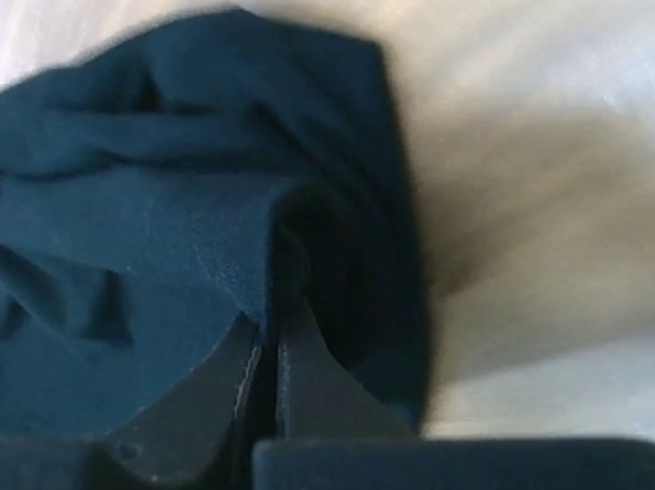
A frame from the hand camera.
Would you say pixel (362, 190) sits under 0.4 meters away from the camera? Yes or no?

Yes.

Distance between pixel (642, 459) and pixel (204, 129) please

0.164 meters.

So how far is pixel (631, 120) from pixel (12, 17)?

0.383 meters.

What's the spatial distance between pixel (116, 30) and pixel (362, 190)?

0.184 meters.

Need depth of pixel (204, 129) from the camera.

0.187 meters.

